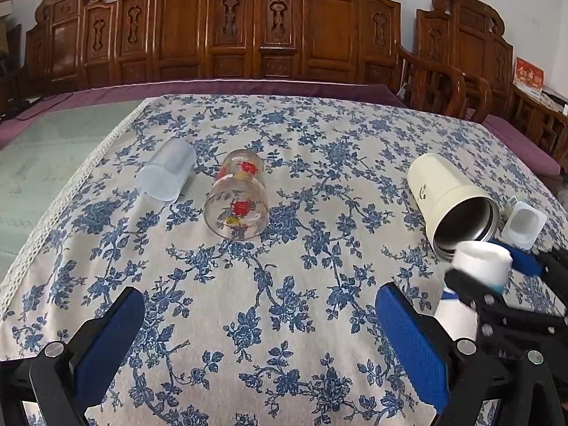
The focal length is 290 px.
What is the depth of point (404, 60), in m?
1.097
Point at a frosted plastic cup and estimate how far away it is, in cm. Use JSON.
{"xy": [168, 174], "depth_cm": 32.9}
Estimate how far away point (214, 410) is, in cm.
17.0
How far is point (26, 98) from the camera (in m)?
1.254
